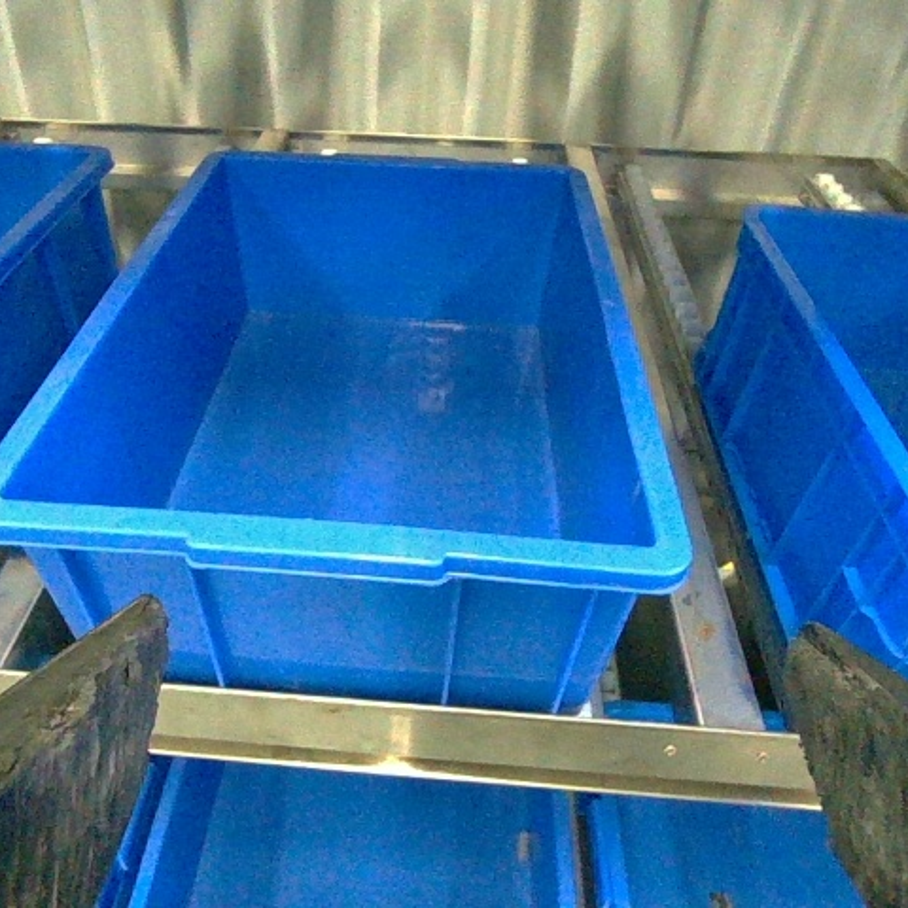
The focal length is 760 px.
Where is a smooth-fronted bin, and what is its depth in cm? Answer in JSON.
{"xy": [349, 424], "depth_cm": 67.6}
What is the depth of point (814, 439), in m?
0.49
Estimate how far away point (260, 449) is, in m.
0.65
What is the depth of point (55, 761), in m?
0.07
